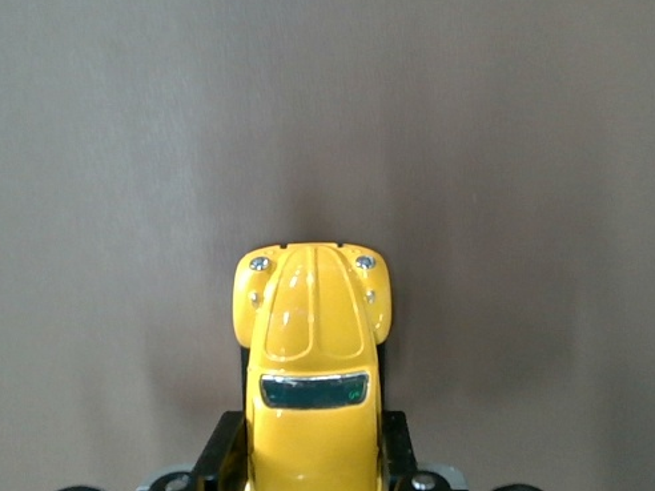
How far away from the viewer does the spot at [404, 330] sit?
Seen from the camera, the spot at [404, 330] lies at a depth of 173 millimeters.
Tell me how far into the scene the spot at [19, 44] sits, measured from the camera.
Looking through the camera, the spot at [19, 44] is about 159 millimeters away.
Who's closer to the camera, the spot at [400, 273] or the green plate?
I can't tell, because I don't see any green plate.
At which pixel can you see the car, and how far away, in mm?
[313, 358], 141 millimeters
